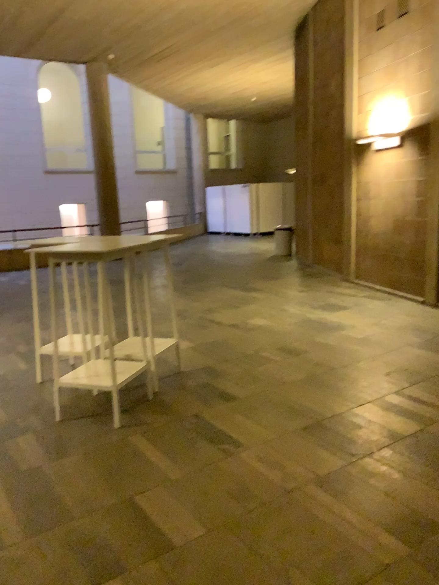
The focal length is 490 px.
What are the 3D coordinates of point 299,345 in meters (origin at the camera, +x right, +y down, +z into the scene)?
(0.79, 0.58, 4.73)

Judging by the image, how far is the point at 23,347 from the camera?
4902mm

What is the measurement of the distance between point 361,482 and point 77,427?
5.95ft

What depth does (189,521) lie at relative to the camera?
7.29 feet

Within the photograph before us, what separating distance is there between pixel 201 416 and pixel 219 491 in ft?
2.89

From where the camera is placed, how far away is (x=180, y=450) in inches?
112

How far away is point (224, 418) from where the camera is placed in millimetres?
3252

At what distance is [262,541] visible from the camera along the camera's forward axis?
2074 mm

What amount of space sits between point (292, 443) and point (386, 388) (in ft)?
3.67

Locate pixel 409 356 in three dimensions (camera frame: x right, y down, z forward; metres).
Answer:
(1.69, 0.62, 4.30)

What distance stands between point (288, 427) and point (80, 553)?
1.49 meters

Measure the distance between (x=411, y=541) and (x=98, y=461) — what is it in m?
1.66

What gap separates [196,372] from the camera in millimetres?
4133

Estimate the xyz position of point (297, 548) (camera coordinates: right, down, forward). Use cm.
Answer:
(33, 110, 203)

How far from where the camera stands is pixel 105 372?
3428 mm

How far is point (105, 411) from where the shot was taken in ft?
11.3

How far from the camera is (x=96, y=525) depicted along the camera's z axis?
221 cm
